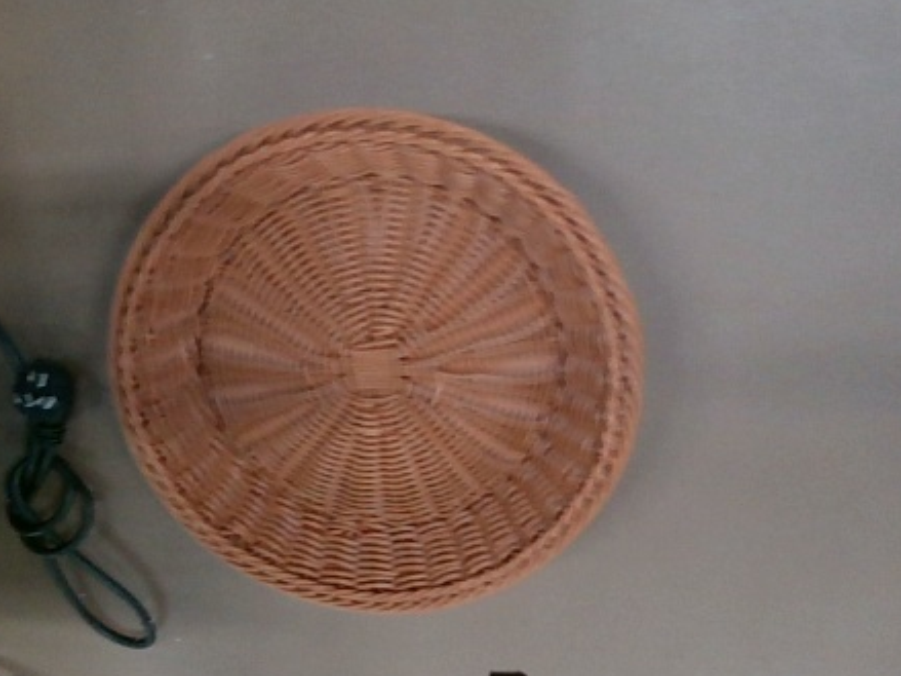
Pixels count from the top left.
Exceeds 20 cm in width: the round reddish-brown basket?

Yes

Quick one: depth of the round reddish-brown basket? I need it in centimeters.

47.4 cm

